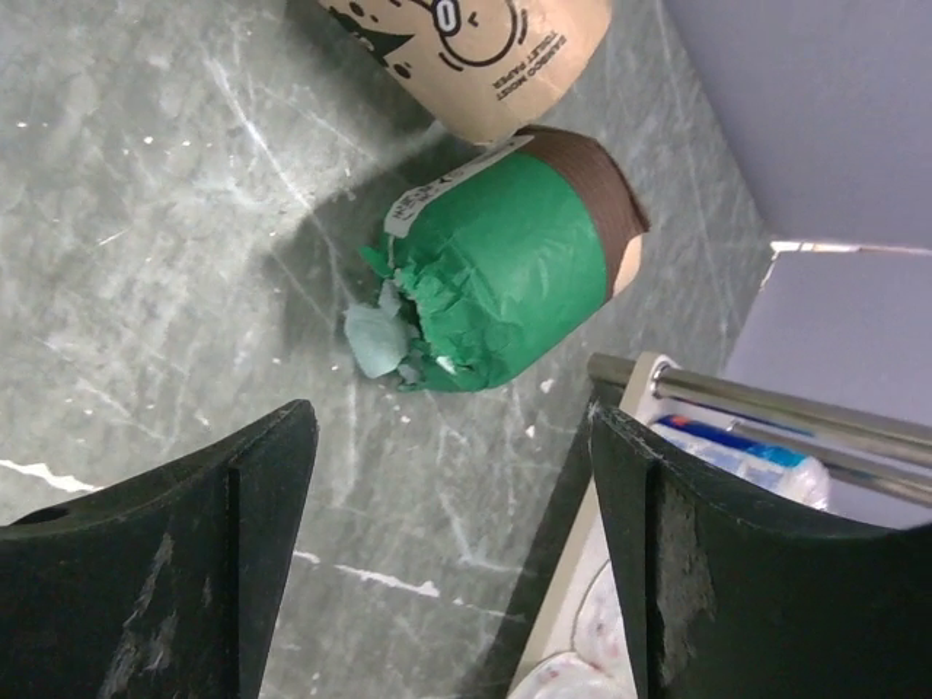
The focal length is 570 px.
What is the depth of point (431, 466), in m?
0.397
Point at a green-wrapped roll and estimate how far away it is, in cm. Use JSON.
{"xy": [503, 254], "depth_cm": 27.2}
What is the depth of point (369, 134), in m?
0.323
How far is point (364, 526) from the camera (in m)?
0.369
